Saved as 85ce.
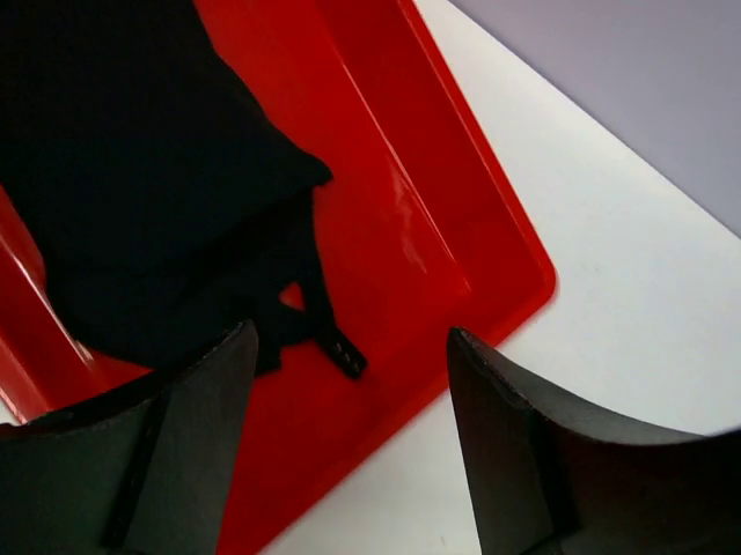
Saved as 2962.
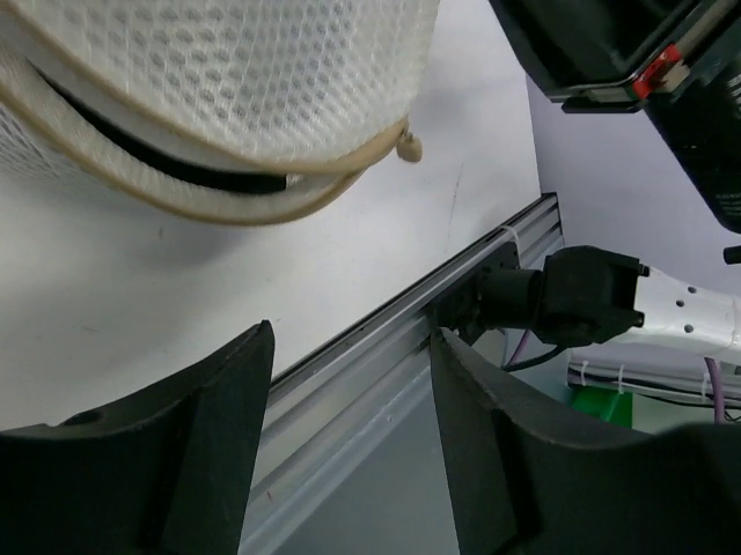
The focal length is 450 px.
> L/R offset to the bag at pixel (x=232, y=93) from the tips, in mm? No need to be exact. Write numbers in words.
twenty-eight millimetres to the left
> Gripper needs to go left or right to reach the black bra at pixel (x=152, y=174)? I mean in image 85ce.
left
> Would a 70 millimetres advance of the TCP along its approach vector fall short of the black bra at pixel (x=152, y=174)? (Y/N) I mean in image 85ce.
Y
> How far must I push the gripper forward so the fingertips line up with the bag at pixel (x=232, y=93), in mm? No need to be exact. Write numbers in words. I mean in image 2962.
twenty-four millimetres
